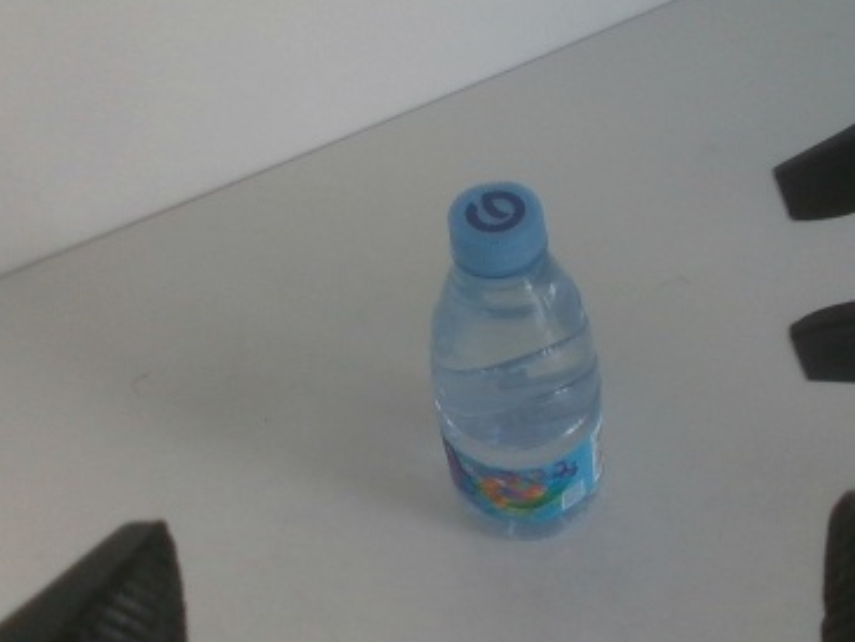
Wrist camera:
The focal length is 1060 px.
Prompt: How wide should I open the fingers to get around the bottle at x=514, y=369?
Response: The estimated width of the bottle at x=514, y=369 is 59 mm.

Prompt: Could you estimate how far the bottle at x=514, y=369 is from the camera?
Response: The distance between the camera and the bottle at x=514, y=369 comes out to 366 mm.

